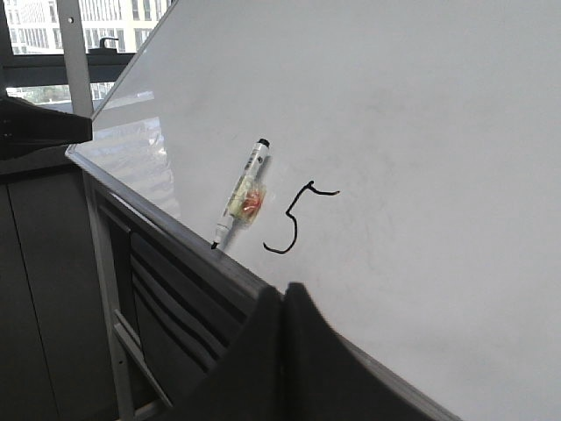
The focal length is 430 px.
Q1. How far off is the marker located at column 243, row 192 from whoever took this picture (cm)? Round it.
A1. 46 centimeters

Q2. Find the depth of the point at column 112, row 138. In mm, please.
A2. 780 millimeters

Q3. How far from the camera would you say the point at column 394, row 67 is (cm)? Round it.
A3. 43 centimeters

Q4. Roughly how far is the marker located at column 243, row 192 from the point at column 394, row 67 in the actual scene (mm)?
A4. 200 millimeters

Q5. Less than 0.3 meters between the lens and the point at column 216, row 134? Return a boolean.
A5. False

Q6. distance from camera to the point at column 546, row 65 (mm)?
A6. 335 millimeters

